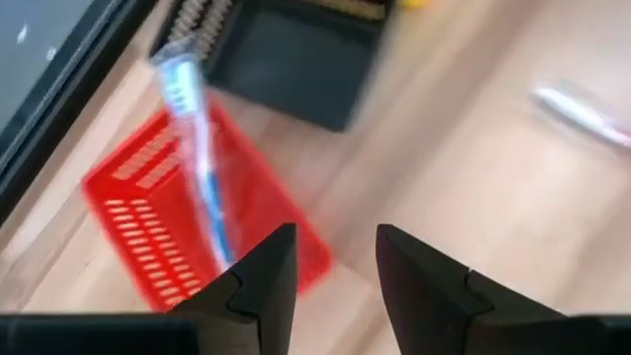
- Between point x=565, y=280 and point x=249, y=129, which is further from where the shot was taken?
- point x=249, y=129
- In this picture, how far from the camera is point x=105, y=165? No need to be exact. Spell it out.
- twenty-five centimetres
- Compute the depth of point x=234, y=243 in camera coordinates. No need to be exact. Spell it out.
- twenty-eight centimetres
